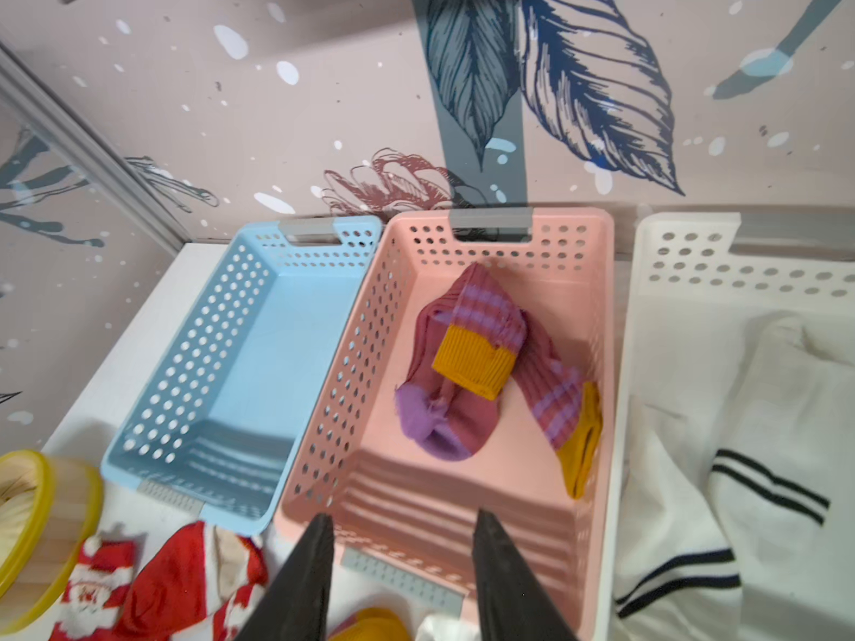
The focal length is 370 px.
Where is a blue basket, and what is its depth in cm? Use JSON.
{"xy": [204, 446], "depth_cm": 41.7}
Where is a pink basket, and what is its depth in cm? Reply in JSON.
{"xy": [403, 500], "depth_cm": 31.9}
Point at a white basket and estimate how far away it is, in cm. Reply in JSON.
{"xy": [675, 376], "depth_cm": 30.1}
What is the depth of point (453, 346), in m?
0.323
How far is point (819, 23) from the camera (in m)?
0.240
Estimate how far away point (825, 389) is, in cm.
24.3
